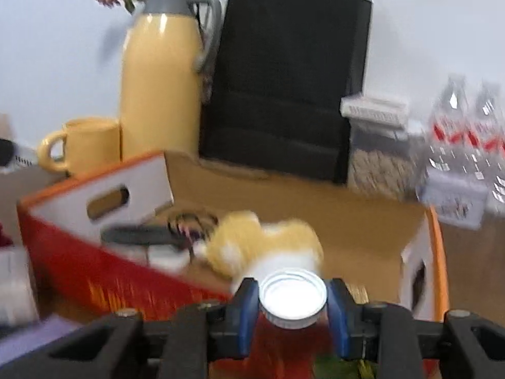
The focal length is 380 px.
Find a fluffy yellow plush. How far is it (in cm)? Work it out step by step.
Location: (238, 242)
Edge pixels: (203, 249), (316, 234)
Size in the image = sqrt((316 - 203)^2 + (249 - 234)^2) = 114 px
Physical size ≈ 9.8 cm
Distance from the camera = focal length * physical size / size in the image = 380 * 9.8 / 114 = 32.7 cm
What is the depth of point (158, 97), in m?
0.543
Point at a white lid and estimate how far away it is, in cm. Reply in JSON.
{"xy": [292, 293], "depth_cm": 13.7}
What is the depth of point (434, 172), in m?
0.576
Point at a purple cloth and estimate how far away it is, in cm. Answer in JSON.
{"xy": [47, 326], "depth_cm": 21.5}
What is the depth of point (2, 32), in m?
1.046
